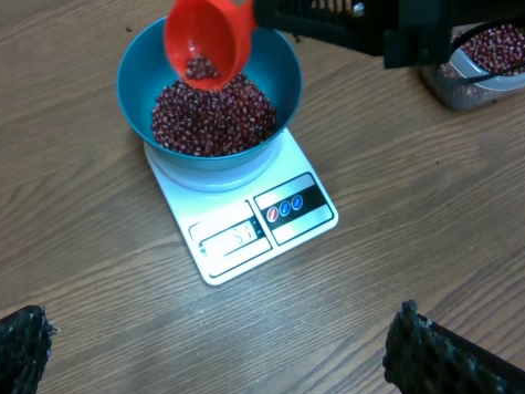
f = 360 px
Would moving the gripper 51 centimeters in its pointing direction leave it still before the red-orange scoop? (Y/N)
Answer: N
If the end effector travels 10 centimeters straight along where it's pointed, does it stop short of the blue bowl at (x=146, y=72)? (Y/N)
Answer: Y
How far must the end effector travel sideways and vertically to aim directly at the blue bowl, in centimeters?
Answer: left by 7.8, then up by 2.9
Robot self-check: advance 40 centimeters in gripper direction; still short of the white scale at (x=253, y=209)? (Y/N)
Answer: N
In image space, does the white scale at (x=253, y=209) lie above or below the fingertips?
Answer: above
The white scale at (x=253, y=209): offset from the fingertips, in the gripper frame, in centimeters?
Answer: right by 3.0, then down by 9.7, then forward by 25.3
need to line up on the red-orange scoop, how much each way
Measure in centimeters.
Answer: left by 1.0, then up by 7.2
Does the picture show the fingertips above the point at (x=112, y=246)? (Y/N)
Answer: N
